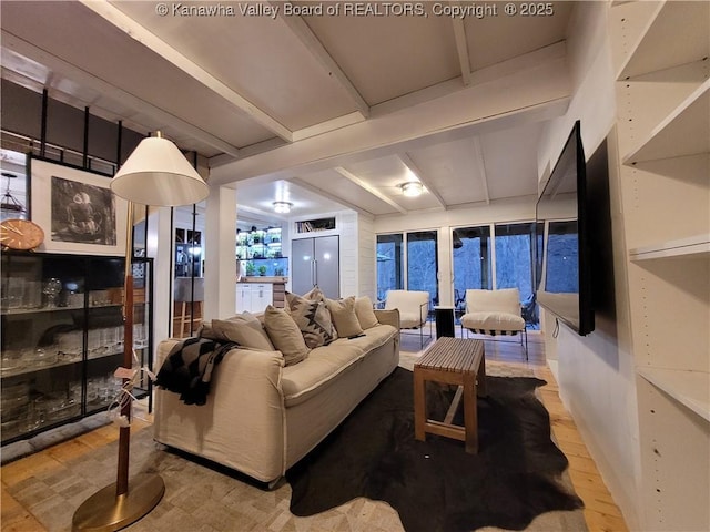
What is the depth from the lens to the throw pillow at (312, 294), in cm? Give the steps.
Edges: (303, 299), (319, 287)
Real size parallel to the image plane ≈ 18.9 cm
Size in the image = √((319 − 303)² + (299 − 287)²) = 20 px
Focal length ≈ 290 px
Depth = focal length × real size / size in the image = 290 × 18.9 / 20 = 274.1 cm
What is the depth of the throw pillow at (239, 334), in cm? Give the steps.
Edges: (211, 320), (274, 350)
Real size parallel to the image plane ≈ 42.6 cm
Size in the image = √((274 − 211)² + (350 − 320)²) = 70 px
Depth = focal length × real size / size in the image = 290 × 42.6 / 70 = 176.5 cm
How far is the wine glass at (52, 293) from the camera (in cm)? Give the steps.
Edges: (55, 277), (49, 308)
Real size parallel to the image plane ≈ 22.7 cm
Size in the image = √((55 − 49)² + (308 − 277)²) = 32 px
Depth = focal length × real size / size in the image = 290 × 22.7 / 32 = 205.7 cm
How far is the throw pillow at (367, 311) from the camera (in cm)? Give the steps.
Edges: (360, 296), (370, 328)
Real size parallel to the image plane ≈ 36.3 cm
Size in the image = √((370 − 360)² + (328 − 296)²) = 34 px
Depth = focal length × real size / size in the image = 290 × 36.3 / 34 = 309.6 cm
